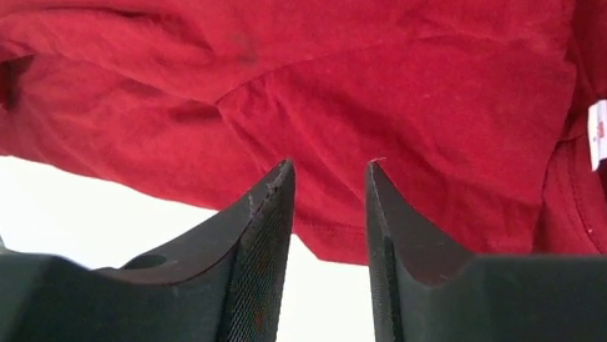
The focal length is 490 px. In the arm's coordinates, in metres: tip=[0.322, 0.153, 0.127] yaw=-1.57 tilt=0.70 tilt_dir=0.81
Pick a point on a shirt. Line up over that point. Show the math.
Shirt: at (374, 25)
Where the gripper would land: (453, 74)
Gap right in the picture ≈ -0.040 m
Gap up in the picture ≈ 0.019 m
Picture right, in the arm's axes = (cos(yaw), sin(yaw)) = (cos(-1.57), sin(-1.57)) = (0.001, -1.000)
Picture up, in the arm's axes = (-sin(yaw), cos(yaw)) = (1.000, 0.001)
Move = gap right × picture right + gap up × picture up = -0.040 × (0.001, -1.000) + 0.019 × (1.000, 0.001) = (0.019, 0.040) m
Target = tip + move = (0.322, 0.153) + (0.019, 0.040) = (0.341, 0.193) m
Length of the move = √(0.019² + 0.040²) = 0.044 m
Lined up already (within 0.02 m)? 0.044 ≥ 0.02, so no
